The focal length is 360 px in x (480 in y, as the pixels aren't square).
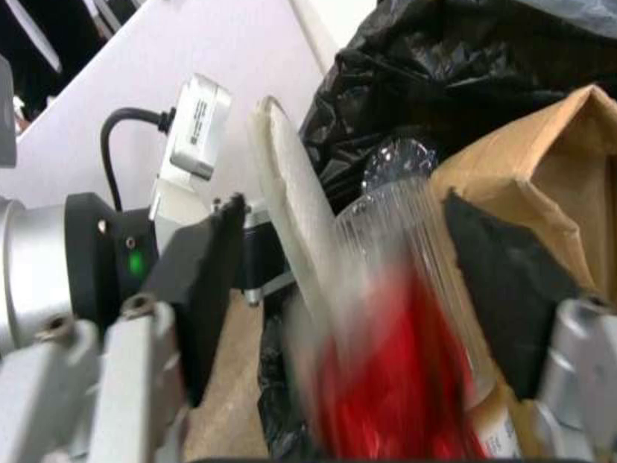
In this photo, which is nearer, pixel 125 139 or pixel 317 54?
pixel 125 139

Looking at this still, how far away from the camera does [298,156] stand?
0.589ft

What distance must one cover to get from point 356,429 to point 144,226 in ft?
0.46

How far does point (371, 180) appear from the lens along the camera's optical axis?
20.4 centimetres

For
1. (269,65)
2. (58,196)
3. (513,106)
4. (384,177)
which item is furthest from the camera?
(269,65)

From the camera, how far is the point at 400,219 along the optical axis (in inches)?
6.43

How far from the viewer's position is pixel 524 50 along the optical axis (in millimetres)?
144

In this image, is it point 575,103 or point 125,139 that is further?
point 125,139

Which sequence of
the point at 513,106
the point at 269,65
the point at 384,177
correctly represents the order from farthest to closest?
the point at 269,65, the point at 384,177, the point at 513,106

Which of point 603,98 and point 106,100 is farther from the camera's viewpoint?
point 106,100

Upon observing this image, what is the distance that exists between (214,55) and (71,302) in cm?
55.4

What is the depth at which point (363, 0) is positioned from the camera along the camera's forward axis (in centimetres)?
57.6

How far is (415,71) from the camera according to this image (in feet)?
0.59

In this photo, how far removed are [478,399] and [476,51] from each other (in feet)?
0.37

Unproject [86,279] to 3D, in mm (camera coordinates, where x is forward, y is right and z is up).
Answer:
(182, -109, -18)

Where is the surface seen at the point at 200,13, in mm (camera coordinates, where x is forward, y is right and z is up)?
(639, -189, 286)

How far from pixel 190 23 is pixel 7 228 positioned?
0.53 metres

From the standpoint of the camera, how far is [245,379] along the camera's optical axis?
2.146 ft

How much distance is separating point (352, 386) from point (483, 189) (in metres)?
0.07

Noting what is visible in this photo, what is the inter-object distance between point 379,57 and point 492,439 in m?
0.14

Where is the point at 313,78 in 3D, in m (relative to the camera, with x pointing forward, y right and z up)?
(0.782, 0.011, 0.246)

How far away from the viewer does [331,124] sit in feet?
0.70

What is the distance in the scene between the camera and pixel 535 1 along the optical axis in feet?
0.42
